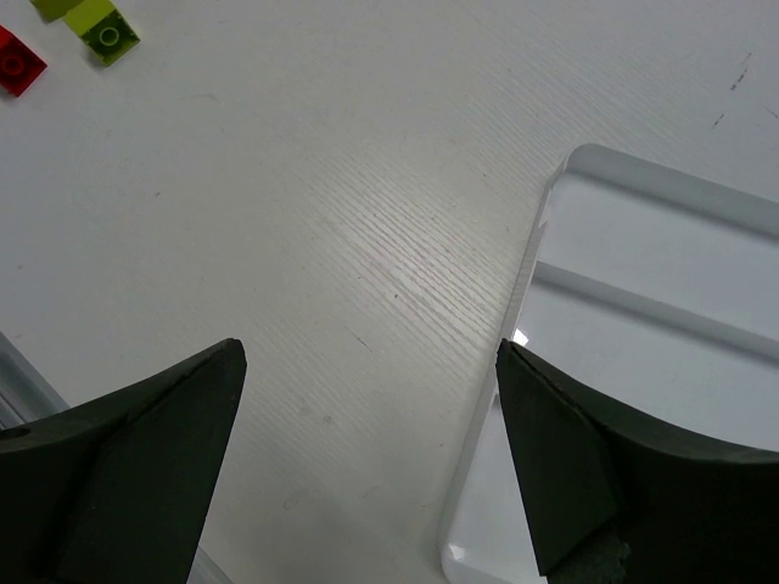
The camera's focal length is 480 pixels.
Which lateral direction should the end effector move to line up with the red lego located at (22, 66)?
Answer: Left
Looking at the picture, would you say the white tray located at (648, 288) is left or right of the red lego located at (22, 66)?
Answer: Right
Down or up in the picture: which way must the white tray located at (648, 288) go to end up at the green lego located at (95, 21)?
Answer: Up
